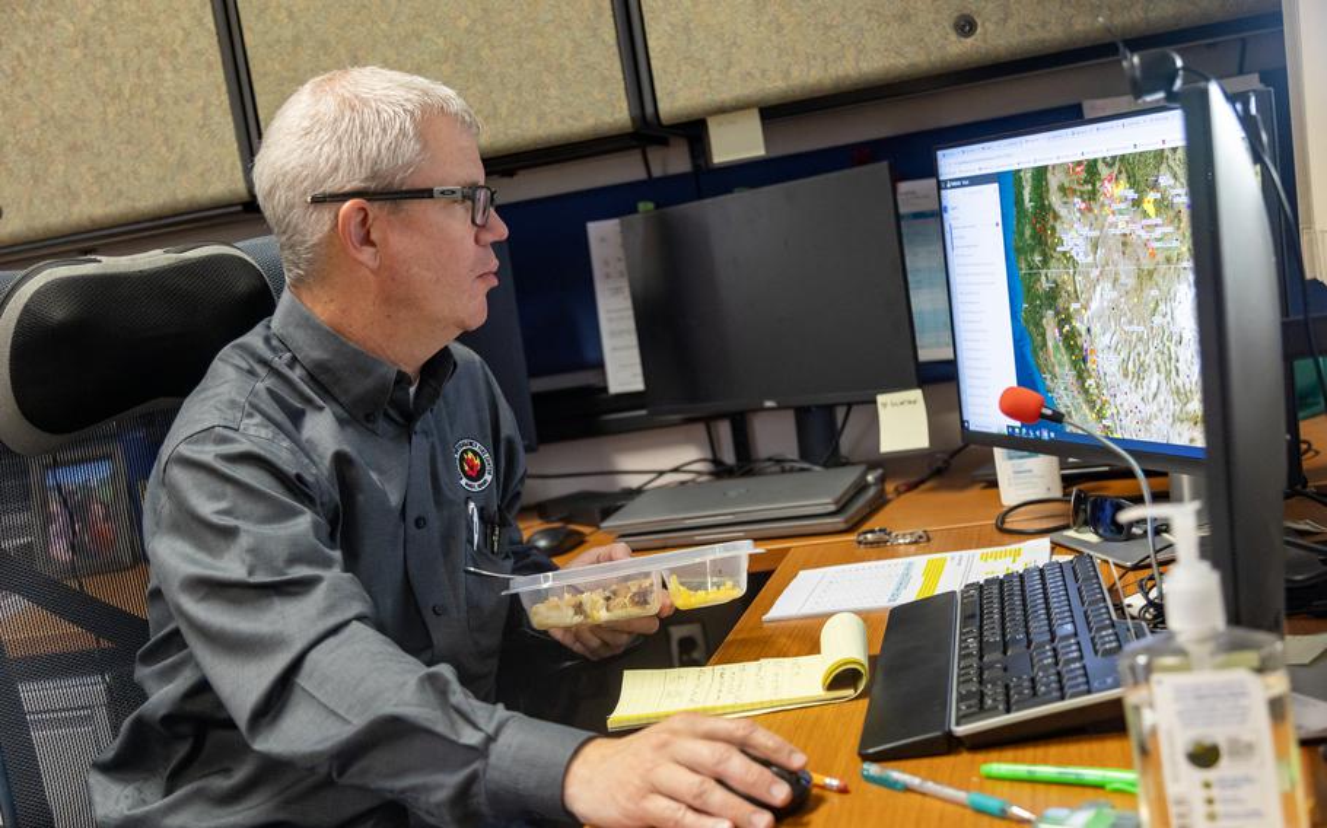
### When you look at this picture and think about how far things are from the camera, which would you say is nearer, the laptop seen at (738, 500) or the clear plastic food container seen at (635, 585)? Reply in plain English.
The clear plastic food container.

### camera to the black keyboard seen at (998, 664) distance pls
Reply in plain English.
150 cm, roughly.

### From the camera, how far is the surface at (113, 198)? Reply in plain English.
243 cm or so.

### Camera distance of the surface at (430, 250)? Reply in plain English.
I'd say 187 cm.

### What's the depth of the surface at (1006, 314) in this frame? Reply in plain English.
Approximately 198 cm.

### Tell me the distance between the camera and the surface at (989, 363). Reply in plain English.
That's 203 cm.

### Based on this photo, what's the distance between the clear plastic food container seen at (635, 585) and the laptop seen at (738, 500)? Reply in plain English.
My estimate is 44 cm.

### Kindly provide the distance between the black keyboard seen at (998, 664) and the surface at (113, 198). Reply in plain English.
139 cm

